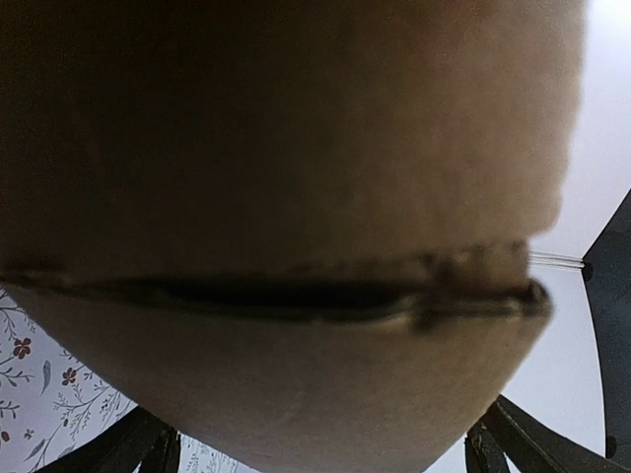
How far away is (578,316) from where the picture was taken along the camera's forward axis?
0.811m

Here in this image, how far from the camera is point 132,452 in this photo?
6.4 cm

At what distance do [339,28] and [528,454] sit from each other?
3.62 inches

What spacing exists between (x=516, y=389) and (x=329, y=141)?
0.902m

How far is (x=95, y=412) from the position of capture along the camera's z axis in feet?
0.853

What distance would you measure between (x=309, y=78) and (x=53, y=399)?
1.094 feet

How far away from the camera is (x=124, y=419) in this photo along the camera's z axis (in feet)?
0.227

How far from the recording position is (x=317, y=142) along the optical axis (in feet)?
0.143

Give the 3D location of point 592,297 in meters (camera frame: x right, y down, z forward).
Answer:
(0.987, 0.223, 0.910)

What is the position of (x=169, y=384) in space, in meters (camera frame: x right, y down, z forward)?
(-0.030, 0.031, 0.060)

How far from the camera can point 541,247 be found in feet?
2.870

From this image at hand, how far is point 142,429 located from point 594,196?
977mm

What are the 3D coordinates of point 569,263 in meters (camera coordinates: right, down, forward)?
(0.873, 0.099, 0.933)

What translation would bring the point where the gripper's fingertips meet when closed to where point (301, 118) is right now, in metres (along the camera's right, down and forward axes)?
(-0.003, -0.068, -0.051)

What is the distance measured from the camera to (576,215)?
730mm

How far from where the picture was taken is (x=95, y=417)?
25.9 cm

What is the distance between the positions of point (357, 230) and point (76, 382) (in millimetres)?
331

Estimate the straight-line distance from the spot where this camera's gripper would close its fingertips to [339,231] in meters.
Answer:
0.070

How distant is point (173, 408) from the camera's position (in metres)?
0.065
